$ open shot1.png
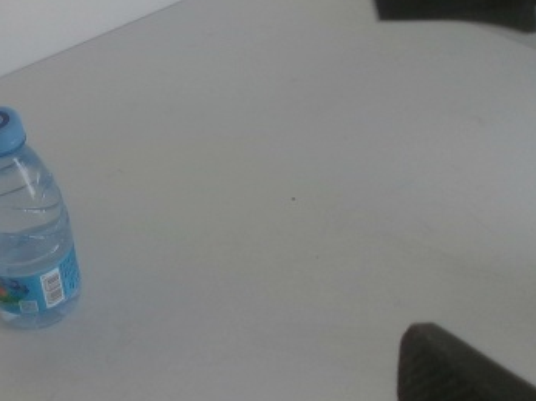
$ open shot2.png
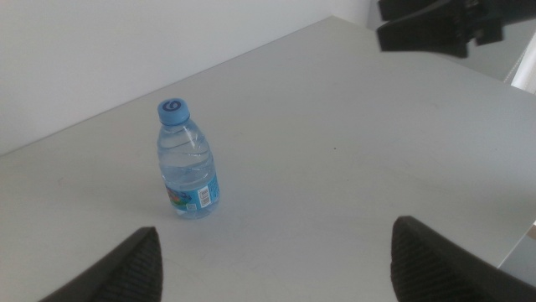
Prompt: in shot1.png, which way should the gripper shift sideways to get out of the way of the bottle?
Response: Right

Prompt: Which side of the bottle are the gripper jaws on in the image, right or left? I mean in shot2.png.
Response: Right

